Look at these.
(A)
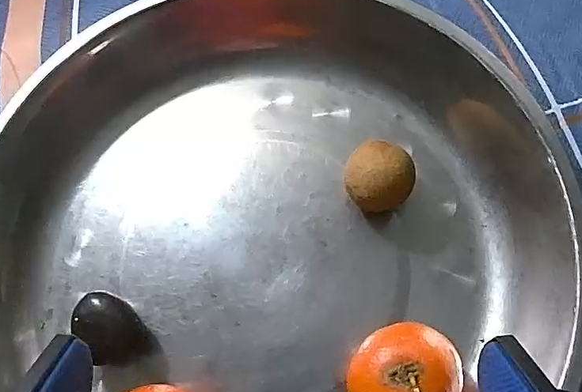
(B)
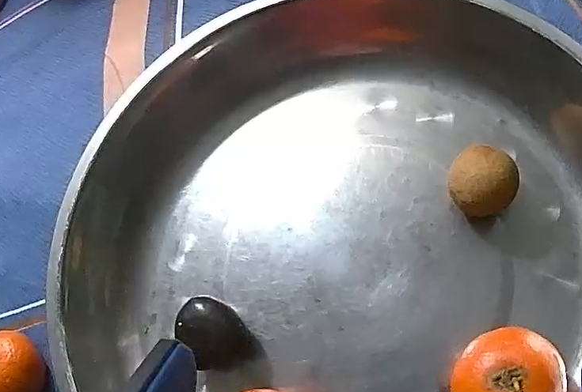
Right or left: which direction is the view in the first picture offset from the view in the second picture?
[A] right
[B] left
[A] right
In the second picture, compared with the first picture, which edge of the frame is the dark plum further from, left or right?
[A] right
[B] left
[B] left
